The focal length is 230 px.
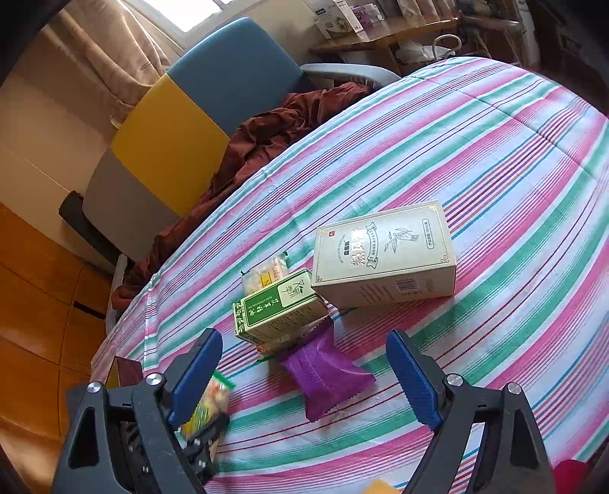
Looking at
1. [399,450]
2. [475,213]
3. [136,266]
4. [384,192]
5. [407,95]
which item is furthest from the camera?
[136,266]

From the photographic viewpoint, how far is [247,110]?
27.01 inches

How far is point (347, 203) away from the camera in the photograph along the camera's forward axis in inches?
9.49

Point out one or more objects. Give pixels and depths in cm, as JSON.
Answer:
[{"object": "dark red blanket", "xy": [274, 129], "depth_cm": 48.1}, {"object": "small purple pouch", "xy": [327, 374], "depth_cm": 14.5}, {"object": "plant drawing", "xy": [392, 244], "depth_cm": 13.9}]

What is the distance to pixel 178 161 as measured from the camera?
2.409 feet

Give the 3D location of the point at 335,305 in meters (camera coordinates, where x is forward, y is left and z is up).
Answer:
(0.185, -0.026, -0.032)

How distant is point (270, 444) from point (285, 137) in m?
0.563

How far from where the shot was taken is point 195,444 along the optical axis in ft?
0.506

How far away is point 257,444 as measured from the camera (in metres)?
0.168

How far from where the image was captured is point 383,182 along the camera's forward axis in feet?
0.746

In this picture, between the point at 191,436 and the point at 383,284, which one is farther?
the point at 191,436

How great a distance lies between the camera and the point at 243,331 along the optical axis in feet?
0.557

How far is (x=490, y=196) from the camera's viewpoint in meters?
0.155

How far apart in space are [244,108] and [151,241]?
27.62 inches

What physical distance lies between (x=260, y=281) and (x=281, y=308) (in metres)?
0.070

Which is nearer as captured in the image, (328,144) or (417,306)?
(417,306)

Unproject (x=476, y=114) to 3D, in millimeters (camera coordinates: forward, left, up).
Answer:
(192, -225, 198)

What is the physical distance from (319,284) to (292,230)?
0.415 ft
